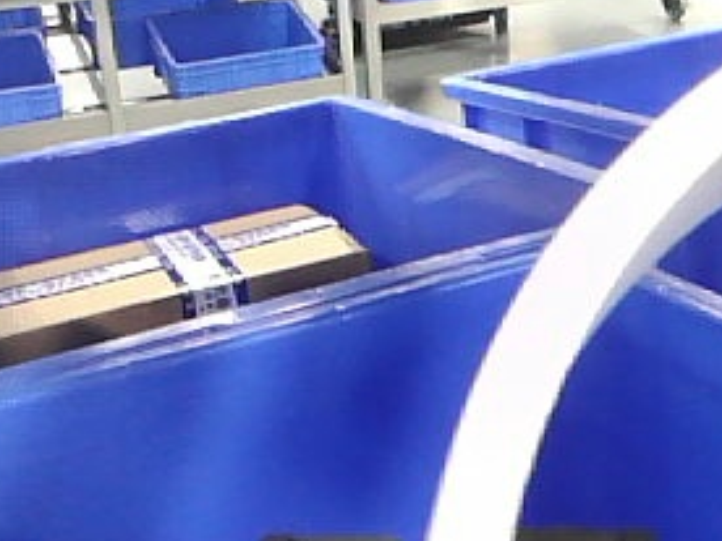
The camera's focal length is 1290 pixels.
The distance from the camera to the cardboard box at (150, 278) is 81.2 cm.
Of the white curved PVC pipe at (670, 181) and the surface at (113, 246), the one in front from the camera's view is the white curved PVC pipe at (670, 181).
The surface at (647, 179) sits 10.8 cm from the camera.
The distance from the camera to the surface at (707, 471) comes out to 45.7 cm.
